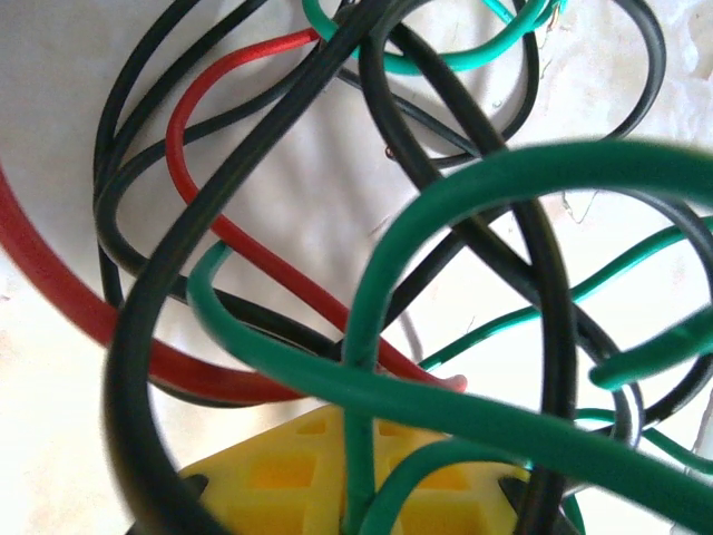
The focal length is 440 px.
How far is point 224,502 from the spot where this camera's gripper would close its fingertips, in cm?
4.0

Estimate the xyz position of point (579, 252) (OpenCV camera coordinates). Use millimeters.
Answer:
(79, -6, 150)

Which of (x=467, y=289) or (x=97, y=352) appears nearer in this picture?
(x=97, y=352)

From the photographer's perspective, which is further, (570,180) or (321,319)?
(321,319)

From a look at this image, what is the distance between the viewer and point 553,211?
146mm

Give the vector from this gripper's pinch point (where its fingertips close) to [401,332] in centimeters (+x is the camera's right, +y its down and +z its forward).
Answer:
(1.4, -1.7, 3.0)

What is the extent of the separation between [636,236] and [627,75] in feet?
0.200

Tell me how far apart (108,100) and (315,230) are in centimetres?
5.5

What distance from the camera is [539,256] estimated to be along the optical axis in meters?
0.047

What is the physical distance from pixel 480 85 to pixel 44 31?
11.6cm

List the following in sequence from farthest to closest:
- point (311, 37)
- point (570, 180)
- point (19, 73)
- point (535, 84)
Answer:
point (535, 84) > point (311, 37) > point (19, 73) > point (570, 180)

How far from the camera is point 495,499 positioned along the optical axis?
5.9 centimetres

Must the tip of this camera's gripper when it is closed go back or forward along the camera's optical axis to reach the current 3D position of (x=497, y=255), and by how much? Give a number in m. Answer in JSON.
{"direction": "back", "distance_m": 0.045}

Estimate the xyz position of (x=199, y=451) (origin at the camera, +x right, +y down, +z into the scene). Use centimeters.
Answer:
(-3.5, 4.3, 10.3)

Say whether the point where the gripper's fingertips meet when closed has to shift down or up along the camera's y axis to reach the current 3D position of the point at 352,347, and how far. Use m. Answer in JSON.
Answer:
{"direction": "up", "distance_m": 0.026}

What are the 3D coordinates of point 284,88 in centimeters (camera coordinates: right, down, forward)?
(-1.7, -4.7, 11.2)

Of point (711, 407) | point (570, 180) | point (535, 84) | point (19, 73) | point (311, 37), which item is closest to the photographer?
point (570, 180)

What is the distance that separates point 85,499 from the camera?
9.4cm

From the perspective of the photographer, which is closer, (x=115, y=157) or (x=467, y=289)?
(x=115, y=157)

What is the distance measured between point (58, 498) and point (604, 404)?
0.162 meters

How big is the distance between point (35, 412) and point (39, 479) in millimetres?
14

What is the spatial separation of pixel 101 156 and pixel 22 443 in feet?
0.204

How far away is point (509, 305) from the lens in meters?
0.138

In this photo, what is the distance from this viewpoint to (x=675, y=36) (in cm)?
17.4

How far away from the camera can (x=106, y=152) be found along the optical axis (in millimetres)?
95

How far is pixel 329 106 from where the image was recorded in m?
0.118

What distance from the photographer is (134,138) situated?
100 mm
